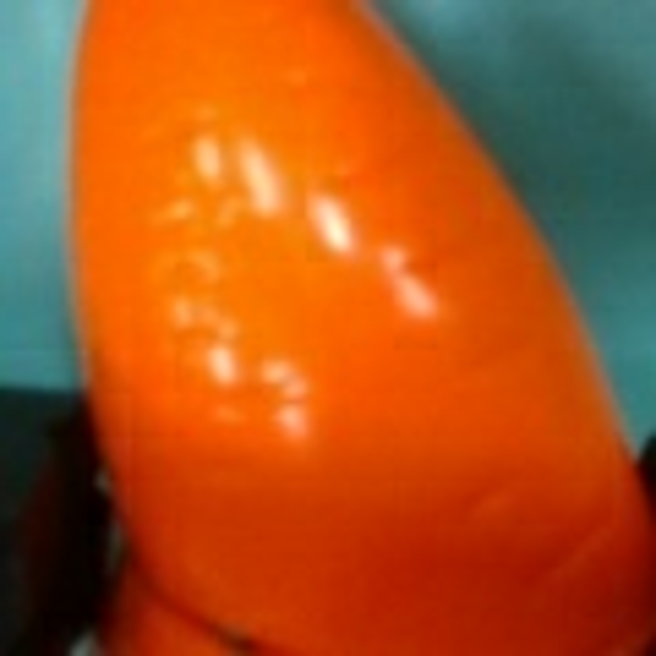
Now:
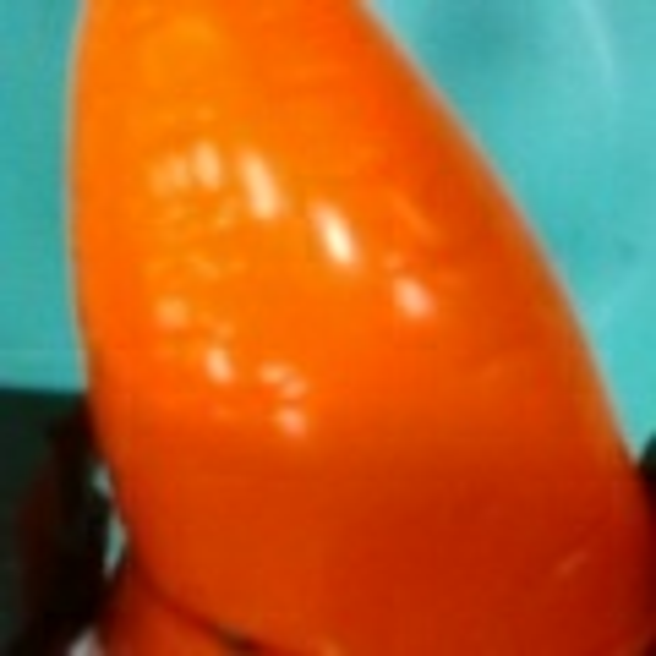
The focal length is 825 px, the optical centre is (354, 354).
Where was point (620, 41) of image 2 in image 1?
out of view
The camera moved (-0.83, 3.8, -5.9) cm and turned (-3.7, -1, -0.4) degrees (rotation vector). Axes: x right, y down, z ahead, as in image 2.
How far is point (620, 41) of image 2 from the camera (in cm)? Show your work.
Match in image 1: out of view, so can't triangulate
Estimated depth: about 13.5 cm
